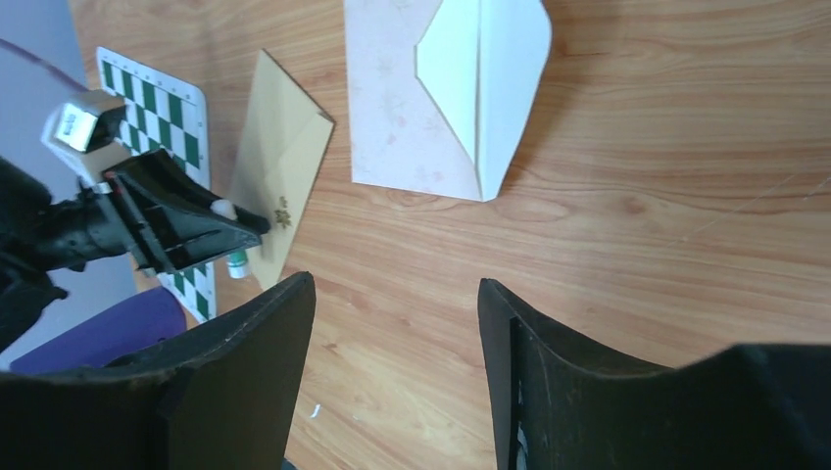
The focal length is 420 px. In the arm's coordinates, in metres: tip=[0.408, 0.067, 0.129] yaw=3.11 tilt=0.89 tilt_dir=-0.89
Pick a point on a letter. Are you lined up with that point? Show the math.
Letter: at (401, 108)
Where the gripper would land if it went straight down: (531, 224)
Gap right in the picture ≈ -0.092 m
Gap up in the picture ≈ 0.065 m
Picture right, in the arm's axes = (cos(yaw), sin(yaw)) = (cos(3.11), sin(3.11)) = (-1.000, 0.032)
Picture up, in the arm's axes = (-sin(yaw), cos(yaw)) = (-0.032, -1.000)
Move = gap right · picture right + gap up · picture up = -0.092 · (-1.000, 0.032) + 0.065 · (-0.032, -1.000) = (0.090, -0.068) m
Goal = tip + move = (0.408, 0.067) + (0.090, -0.068) = (0.498, -0.001) m
Distance to move = √(0.090² + (-0.068)²) = 0.113 m
Lined up (within 0.02 m)? 0.113 ≥ 0.02, so no
